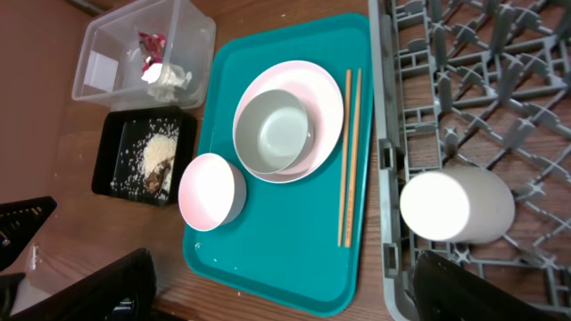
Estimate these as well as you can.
To centre the cup by extending the frame, which side should I extend, left or right? Right
To set a sponge in the opposite half of the image from the cup, should the robot put it in the right or left half? Left
With a single light equally far from each, which of the deeper bowl located at (274, 127) or the teal tray located at (272, 254) would shade a bigger patch of the surface behind it? The teal tray
